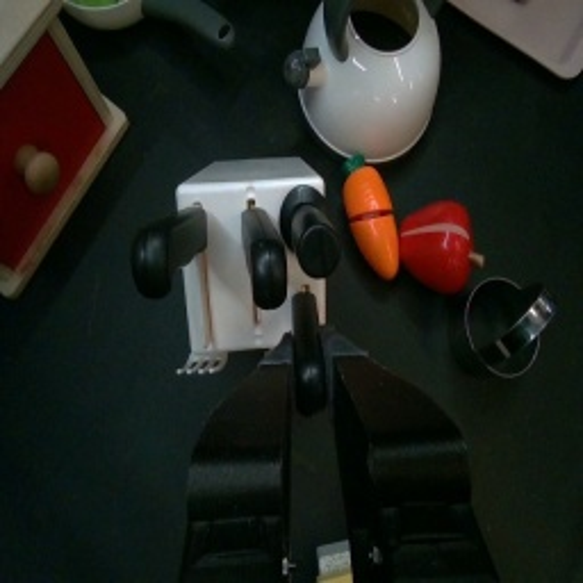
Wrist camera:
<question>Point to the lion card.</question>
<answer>Can't see any lion card</answer>
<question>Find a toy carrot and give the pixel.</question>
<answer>(372, 217)</answer>
